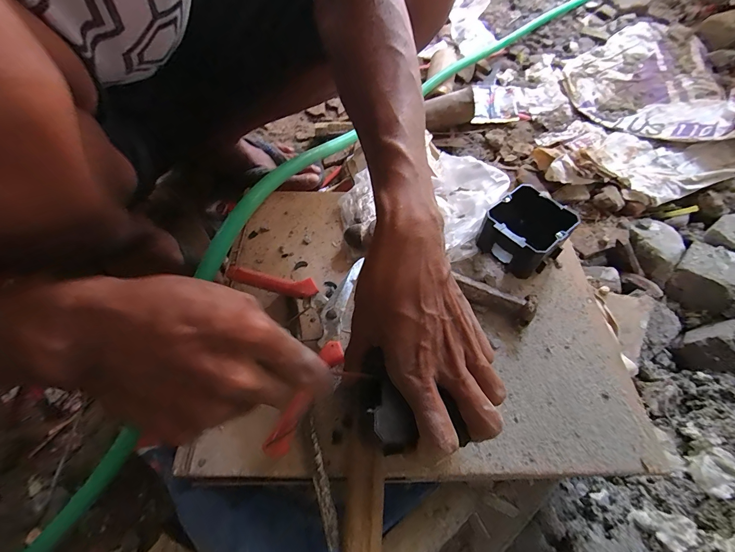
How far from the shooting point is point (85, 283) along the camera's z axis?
0.571ft

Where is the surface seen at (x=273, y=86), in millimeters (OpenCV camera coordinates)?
(-149, -299, 533)

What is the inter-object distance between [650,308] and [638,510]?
0.818 ft

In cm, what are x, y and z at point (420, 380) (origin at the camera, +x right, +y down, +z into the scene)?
(3.2, 6.3, 20.4)

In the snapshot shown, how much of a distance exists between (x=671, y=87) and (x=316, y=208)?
799 mm

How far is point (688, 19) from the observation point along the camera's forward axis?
31.96 inches

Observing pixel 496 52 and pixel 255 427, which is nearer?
pixel 255 427

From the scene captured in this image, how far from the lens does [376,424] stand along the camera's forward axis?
0.207 m

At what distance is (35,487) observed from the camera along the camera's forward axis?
353 mm

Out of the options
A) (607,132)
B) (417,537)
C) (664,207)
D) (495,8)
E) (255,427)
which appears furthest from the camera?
(495,8)

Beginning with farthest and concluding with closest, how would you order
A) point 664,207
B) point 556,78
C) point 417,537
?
1. point 556,78
2. point 664,207
3. point 417,537

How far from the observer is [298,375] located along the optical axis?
19.7 centimetres

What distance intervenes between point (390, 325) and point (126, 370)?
13.9 centimetres

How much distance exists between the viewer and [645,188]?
1.768 ft

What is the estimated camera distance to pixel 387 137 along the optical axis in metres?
0.225

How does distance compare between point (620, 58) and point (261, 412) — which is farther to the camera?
point (620, 58)

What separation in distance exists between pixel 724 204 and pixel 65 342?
0.814 meters

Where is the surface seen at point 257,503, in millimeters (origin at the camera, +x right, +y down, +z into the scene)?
(-97, 200, 297)

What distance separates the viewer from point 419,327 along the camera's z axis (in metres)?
0.208

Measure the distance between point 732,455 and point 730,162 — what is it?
18.98 inches

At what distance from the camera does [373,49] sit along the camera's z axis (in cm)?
24.2

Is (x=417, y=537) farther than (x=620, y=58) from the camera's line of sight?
No

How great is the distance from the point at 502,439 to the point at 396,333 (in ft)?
0.428
